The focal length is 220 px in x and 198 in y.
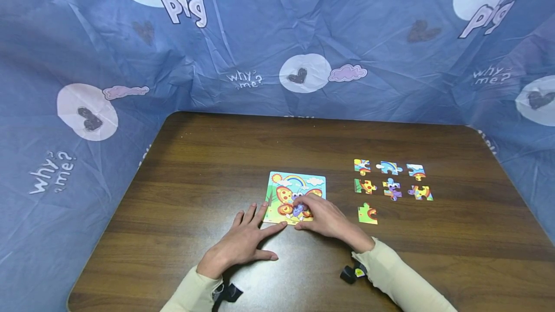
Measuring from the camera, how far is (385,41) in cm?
46.0

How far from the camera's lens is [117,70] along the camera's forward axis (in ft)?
1.372

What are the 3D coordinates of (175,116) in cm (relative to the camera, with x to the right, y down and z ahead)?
(-33.7, -14.3, 70.7)

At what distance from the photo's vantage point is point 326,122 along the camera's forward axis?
0.710 metres

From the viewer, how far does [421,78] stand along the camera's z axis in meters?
0.524

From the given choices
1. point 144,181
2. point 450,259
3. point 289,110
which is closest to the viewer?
point 450,259

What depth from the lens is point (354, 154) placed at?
0.630 meters

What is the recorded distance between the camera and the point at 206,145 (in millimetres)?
644

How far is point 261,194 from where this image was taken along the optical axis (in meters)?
0.547

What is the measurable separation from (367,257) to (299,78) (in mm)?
459

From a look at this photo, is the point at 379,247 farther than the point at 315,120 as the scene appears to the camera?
No

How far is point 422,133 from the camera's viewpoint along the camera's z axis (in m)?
0.692

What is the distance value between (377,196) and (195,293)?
450 millimetres

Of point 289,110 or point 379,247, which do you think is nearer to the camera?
point 379,247

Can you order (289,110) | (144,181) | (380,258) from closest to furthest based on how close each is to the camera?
(380,258)
(144,181)
(289,110)

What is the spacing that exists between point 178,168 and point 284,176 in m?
0.287

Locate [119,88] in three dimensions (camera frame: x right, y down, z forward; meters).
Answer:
(-0.351, -0.165, 0.478)

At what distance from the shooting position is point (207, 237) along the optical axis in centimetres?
48.4

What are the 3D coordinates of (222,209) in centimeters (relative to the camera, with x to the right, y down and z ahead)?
(-13.9, 14.0, 52.5)

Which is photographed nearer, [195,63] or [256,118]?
[195,63]

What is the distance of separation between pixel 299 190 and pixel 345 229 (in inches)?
6.66

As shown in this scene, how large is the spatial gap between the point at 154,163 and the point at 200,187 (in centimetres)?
16.2

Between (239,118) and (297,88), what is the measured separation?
0.231 meters
